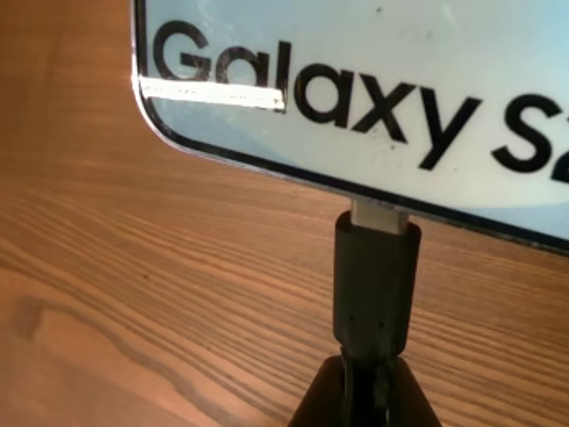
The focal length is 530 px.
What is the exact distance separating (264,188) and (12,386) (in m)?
0.364

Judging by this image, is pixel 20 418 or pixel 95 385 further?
pixel 20 418

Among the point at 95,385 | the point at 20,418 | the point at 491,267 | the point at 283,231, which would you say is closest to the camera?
the point at 491,267

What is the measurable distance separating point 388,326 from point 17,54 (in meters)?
0.687

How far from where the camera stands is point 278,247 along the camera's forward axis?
424mm

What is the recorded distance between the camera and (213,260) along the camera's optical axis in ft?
1.513

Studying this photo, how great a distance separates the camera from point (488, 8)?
0.052 m

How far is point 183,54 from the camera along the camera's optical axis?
0.227 feet

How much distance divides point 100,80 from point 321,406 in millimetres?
552

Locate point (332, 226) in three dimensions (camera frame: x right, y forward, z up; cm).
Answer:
(3.7, 39.9, -1.0)

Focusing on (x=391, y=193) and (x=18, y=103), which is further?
(x=18, y=103)

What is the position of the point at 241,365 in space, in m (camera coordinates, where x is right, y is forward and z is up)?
(-0.032, 0.436, -0.120)

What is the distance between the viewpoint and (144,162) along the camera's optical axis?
1.699 feet

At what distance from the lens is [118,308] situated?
52.0 centimetres

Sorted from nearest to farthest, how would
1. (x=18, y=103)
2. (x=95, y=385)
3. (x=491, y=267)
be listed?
(x=491, y=267) → (x=95, y=385) → (x=18, y=103)

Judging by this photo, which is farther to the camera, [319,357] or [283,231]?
[283,231]

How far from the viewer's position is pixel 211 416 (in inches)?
17.66

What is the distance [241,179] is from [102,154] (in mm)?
178

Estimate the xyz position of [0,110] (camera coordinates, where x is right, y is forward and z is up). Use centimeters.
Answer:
(-32.3, 66.1, 12.0)

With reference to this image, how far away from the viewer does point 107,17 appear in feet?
1.876

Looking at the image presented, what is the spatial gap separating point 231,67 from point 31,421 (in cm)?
60.5

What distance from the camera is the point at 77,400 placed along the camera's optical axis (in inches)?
21.31
